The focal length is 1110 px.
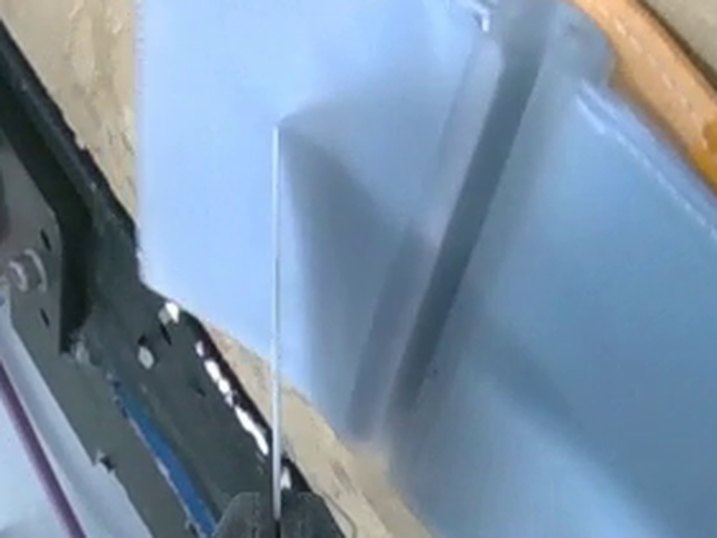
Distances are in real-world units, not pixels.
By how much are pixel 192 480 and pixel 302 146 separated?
16.6 centimetres

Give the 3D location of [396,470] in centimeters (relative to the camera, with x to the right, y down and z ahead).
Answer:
(0.6, 3.4, 18.7)

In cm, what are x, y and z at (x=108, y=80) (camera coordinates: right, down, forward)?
(-5.9, -4.4, 26.4)

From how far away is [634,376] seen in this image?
0.130m

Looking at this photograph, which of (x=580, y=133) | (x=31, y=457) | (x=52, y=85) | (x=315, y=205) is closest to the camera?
(x=580, y=133)

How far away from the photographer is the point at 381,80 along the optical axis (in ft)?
0.483

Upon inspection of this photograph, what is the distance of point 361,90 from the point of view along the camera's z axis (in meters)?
0.151

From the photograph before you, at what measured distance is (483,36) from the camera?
0.426ft

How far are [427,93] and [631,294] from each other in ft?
0.118

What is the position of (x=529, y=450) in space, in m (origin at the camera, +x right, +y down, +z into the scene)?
(0.023, 0.025, 0.153)

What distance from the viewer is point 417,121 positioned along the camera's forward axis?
0.474 ft

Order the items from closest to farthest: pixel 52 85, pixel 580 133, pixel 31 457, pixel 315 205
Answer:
1. pixel 580 133
2. pixel 315 205
3. pixel 52 85
4. pixel 31 457

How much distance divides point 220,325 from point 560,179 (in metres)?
0.089

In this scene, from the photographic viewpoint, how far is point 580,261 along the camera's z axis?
0.432ft

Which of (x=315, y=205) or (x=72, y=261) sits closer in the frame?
(x=315, y=205)

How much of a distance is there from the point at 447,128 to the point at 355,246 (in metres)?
0.030

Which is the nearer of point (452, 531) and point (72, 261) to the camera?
point (452, 531)

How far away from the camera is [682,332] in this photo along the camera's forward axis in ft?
0.397

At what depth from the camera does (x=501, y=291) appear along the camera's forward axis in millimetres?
147

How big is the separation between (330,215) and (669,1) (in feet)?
0.200

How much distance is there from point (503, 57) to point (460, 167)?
1.7cm

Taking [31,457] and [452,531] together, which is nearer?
[452,531]

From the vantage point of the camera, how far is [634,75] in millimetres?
126
